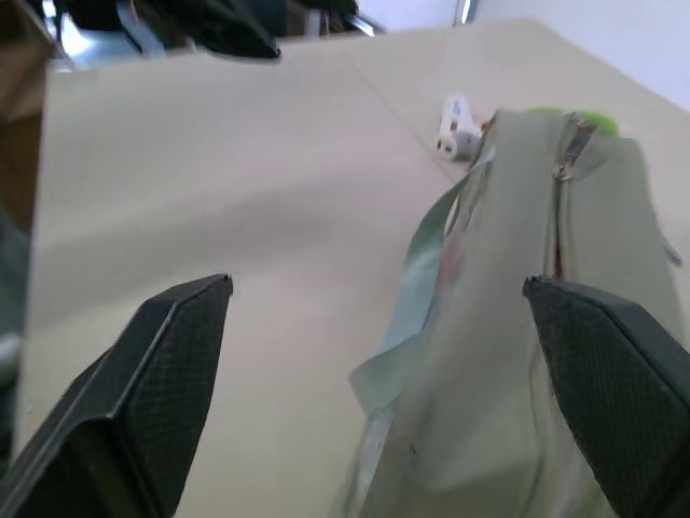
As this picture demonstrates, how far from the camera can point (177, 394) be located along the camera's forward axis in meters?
0.069

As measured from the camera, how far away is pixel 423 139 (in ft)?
1.565

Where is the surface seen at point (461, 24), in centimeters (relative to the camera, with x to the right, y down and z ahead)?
(20.9, -40.5, 72.5)

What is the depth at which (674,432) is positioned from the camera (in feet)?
0.198

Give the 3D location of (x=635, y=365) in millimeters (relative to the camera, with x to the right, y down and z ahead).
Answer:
(46, 16, 65)

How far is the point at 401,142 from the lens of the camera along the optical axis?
1.550ft

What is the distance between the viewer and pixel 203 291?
0.084 metres

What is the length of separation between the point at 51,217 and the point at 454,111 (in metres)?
0.426

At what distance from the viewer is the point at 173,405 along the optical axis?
6.7cm

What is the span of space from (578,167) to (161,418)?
0.214m

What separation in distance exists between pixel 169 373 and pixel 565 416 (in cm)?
7.5

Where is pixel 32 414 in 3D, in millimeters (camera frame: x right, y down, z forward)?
(-192, 97, 264)

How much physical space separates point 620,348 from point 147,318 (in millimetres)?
78

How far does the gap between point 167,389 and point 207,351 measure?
0.017 metres

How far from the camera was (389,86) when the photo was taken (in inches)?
21.80

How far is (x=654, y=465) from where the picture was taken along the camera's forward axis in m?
0.061

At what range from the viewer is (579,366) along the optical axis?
0.263 ft
